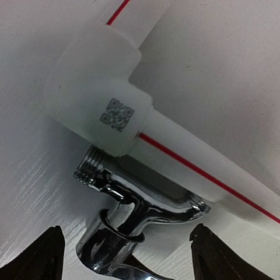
Q: Which direction and how far sideways to align the fingertips with the shiny silver faucet at <141, 204>, in centimetres?
A: 0.5 centimetres to the right
Q: vertical gripper-frame offset to the shiny silver faucet at <141, 204>, in centimetres?
A: 1.2 centimetres up
